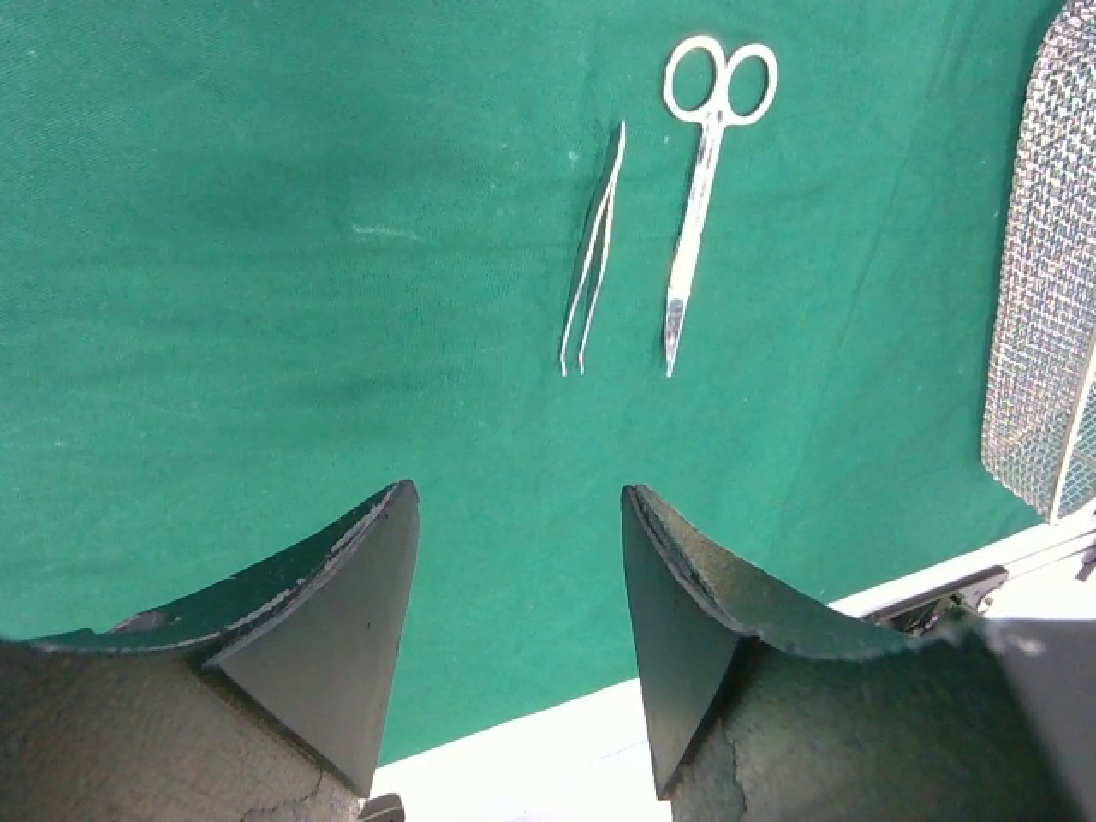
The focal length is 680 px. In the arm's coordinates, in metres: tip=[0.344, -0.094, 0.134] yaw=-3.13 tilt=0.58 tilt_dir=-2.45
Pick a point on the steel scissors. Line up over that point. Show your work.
Steel scissors: at (713, 115)
Where the gripper would land: (387, 315)
Gap right in the picture ≈ 0.134 m
Gap up in the picture ≈ 0.059 m
Picture right, in the arm's axes = (cos(yaw), sin(yaw)) = (cos(-3.13), sin(-3.13)) = (-1.000, -0.012)
Picture up, in the arm's axes = (-sin(yaw), cos(yaw)) = (0.012, -1.000)
Move = gap right × picture right + gap up × picture up = 0.134 × (-1.000, -0.012) + 0.059 × (0.012, -1.000) = (-0.133, -0.061) m
New position = tip + move = (0.344, -0.094) + (-0.133, -0.061) = (0.211, -0.155) m
Length of the move = √((-0.133)² + (-0.061)²) = 0.146 m
Already lined up (within 0.02 m)? 0.146 ≥ 0.02, so no
